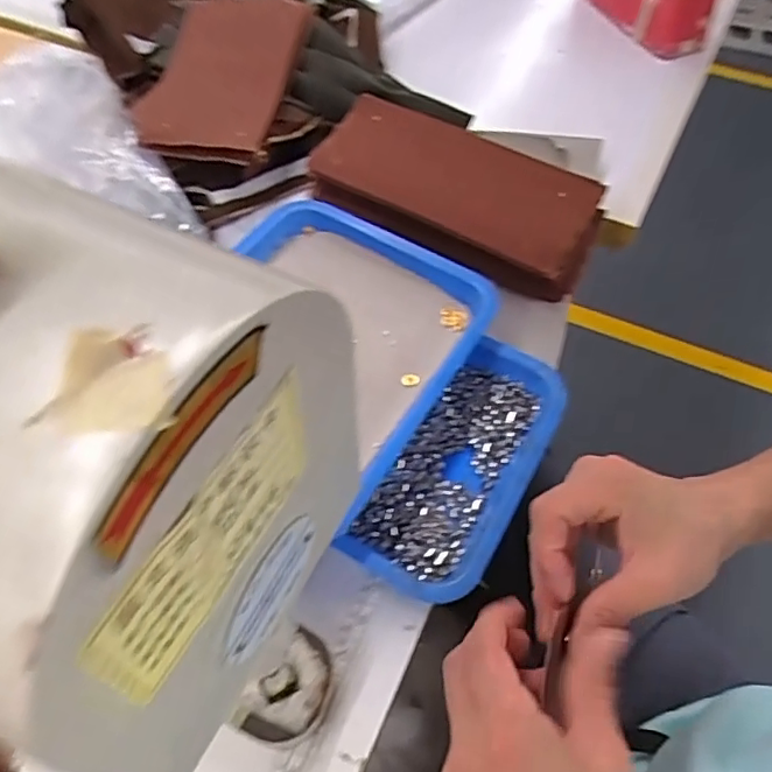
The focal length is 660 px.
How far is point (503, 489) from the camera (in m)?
0.501
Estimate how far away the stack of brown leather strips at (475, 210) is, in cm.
65.0
